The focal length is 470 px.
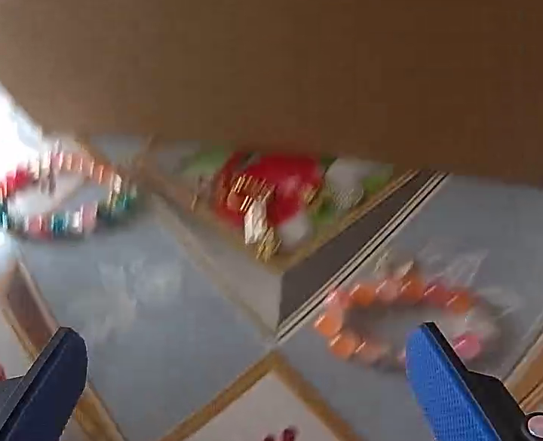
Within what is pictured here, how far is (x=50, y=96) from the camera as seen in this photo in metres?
0.21

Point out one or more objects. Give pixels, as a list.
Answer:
- orange-pink bead bracelet (403,313)

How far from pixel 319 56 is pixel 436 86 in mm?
41

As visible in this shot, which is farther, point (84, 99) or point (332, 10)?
point (84, 99)

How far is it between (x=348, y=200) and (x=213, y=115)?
68mm

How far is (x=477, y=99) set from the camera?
0.14m

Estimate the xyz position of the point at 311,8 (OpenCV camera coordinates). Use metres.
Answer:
(0.013, -0.064, 0.130)

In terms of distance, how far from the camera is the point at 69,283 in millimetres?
184

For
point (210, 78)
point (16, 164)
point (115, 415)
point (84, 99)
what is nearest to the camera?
point (115, 415)

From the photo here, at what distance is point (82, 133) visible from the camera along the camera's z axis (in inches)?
9.19

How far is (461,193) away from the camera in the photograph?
0.16 metres

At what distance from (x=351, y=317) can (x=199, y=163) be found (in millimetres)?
96

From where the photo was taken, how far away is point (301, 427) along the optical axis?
13.5 cm

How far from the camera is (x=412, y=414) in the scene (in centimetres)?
12.9

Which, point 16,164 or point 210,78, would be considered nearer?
point 210,78

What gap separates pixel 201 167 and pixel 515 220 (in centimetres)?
13.0

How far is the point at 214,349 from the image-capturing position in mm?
156

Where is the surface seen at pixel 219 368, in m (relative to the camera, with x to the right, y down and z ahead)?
(-0.017, 0.050, 0.152)
